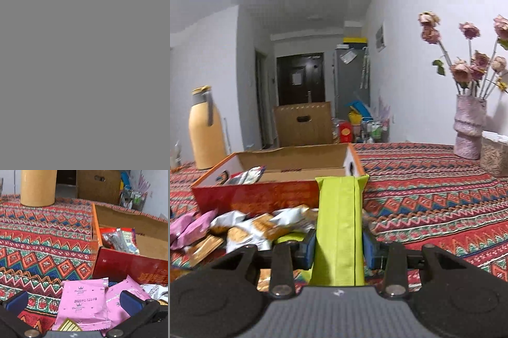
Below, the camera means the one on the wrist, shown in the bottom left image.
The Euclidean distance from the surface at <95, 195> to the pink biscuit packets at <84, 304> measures 1066 millimetres.
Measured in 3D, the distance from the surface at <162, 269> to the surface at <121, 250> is 91 millimetres.
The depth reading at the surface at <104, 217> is 417 millimetres.
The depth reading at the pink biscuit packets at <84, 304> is 177 millimetres.
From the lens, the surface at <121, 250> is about 287 millimetres away.
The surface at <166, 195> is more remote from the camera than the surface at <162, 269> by 1138 millimetres.
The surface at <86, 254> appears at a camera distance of 312 millimetres.
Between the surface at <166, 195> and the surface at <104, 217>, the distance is 1438 millimetres.
